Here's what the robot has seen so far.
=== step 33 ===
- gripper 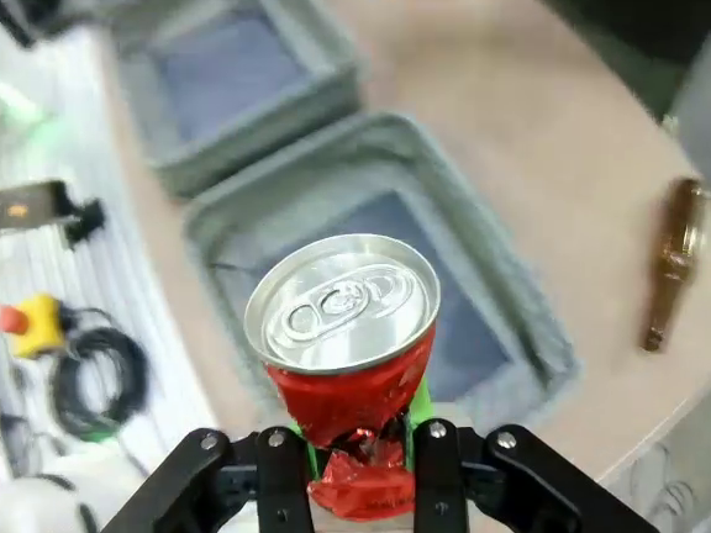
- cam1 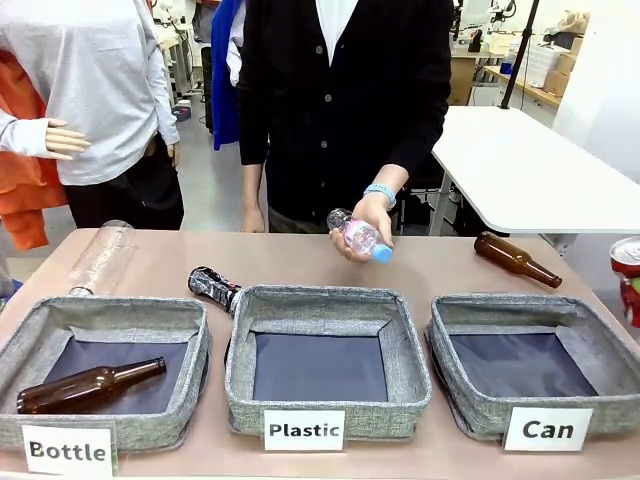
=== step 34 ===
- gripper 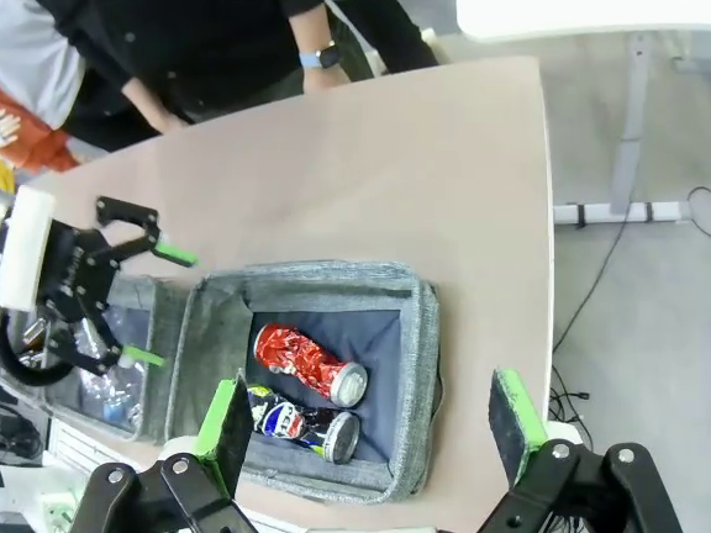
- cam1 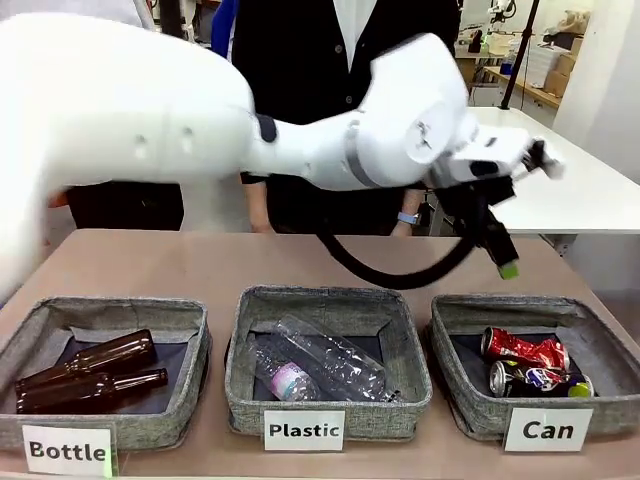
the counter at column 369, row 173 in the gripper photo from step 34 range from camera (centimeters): 56.4
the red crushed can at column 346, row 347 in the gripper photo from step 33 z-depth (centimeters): 10.7
